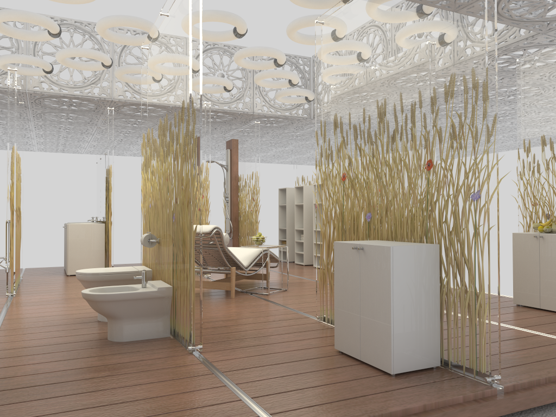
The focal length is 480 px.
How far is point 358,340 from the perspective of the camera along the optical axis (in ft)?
9.69

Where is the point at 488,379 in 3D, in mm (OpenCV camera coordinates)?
(1106, 898, 2524)

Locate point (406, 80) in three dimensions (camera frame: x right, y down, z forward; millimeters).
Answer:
(833, -830, 3111)

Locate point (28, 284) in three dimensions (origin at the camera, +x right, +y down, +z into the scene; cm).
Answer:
(-336, 102, 649)

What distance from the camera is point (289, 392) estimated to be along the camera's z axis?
2443 mm

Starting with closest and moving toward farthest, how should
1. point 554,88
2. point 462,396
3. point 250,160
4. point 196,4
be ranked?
point 462,396
point 196,4
point 554,88
point 250,160

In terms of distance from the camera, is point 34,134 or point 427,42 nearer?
point 427,42

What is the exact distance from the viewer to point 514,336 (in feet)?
11.7

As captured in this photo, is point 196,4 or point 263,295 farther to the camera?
point 263,295

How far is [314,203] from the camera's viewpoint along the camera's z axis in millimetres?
8476

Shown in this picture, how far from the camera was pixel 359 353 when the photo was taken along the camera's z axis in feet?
9.67

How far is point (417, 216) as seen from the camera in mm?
3019

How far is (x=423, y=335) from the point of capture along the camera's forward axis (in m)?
2.77

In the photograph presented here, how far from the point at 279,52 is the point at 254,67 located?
1.96 feet

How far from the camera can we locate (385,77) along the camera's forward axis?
3.31 m

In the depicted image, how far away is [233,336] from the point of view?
3.59 metres

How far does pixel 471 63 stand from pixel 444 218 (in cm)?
87

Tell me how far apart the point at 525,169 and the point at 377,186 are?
8.59 ft

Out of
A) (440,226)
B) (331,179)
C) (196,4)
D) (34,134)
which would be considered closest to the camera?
(440,226)

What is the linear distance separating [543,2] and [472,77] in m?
2.38

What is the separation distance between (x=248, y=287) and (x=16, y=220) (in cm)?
285

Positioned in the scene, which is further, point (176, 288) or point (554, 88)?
point (554, 88)

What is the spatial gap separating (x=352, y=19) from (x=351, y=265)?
75.1 inches
